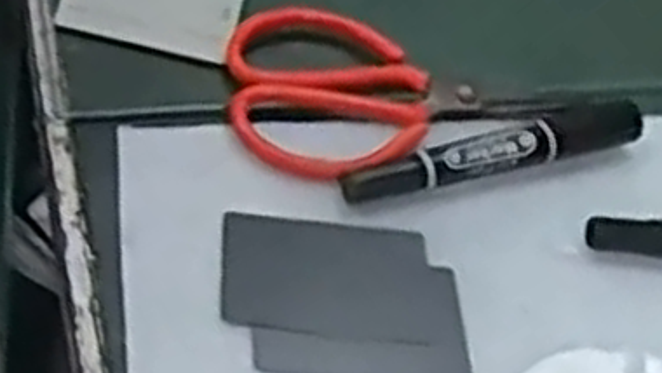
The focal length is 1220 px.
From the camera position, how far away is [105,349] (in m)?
0.464

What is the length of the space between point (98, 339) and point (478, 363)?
14.9 centimetres

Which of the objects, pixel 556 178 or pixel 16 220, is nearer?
pixel 556 178

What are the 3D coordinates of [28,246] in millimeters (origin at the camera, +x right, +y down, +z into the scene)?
(-195, 40, 778)

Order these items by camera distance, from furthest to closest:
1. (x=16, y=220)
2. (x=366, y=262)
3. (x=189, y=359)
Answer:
(x=16, y=220) → (x=366, y=262) → (x=189, y=359)

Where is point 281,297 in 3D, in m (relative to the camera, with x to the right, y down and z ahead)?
(-0.020, 0.044, 0.491)

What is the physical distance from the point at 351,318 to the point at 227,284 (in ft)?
0.165

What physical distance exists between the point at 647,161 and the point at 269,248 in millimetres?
181

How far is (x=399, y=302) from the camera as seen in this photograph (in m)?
0.505

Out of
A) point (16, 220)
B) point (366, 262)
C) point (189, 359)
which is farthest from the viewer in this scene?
point (16, 220)

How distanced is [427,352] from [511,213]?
0.266 feet

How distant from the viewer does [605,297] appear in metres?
0.535

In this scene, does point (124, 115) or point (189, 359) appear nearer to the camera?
point (189, 359)

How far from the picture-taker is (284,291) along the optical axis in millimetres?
493

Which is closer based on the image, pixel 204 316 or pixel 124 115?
pixel 204 316

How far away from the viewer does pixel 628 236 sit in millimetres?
544

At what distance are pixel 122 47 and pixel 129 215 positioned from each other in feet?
0.296

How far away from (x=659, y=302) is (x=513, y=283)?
0.062 meters

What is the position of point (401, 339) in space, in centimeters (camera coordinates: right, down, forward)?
(2.7, 5.9, 49.5)

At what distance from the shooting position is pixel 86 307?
18.55 inches

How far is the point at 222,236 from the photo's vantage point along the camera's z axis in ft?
1.652

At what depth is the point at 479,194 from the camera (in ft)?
1.774

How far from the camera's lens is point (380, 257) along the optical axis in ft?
1.696
